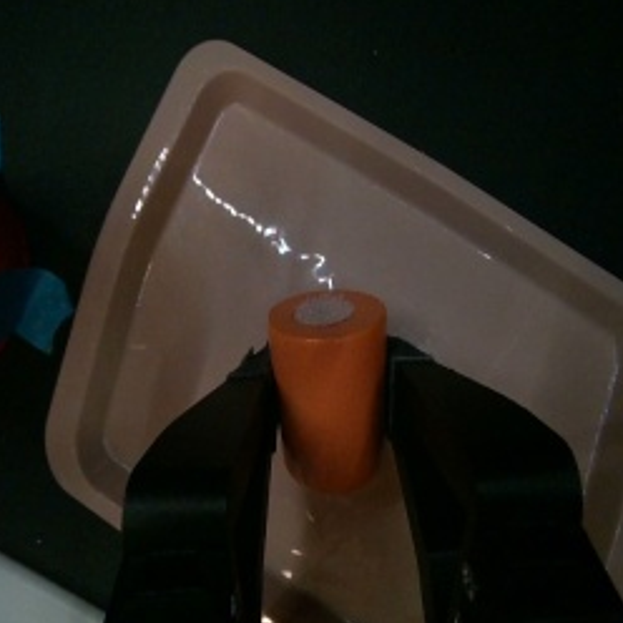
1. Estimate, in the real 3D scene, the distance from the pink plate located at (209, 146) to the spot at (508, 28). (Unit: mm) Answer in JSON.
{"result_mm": 123}
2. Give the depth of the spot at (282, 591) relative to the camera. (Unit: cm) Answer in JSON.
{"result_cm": 15.2}
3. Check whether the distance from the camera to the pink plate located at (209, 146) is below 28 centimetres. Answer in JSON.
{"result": true}
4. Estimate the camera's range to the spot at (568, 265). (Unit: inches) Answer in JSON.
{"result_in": 5.6}
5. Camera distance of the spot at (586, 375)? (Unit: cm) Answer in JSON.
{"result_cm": 14.9}
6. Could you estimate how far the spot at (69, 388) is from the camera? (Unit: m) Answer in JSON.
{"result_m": 0.146}
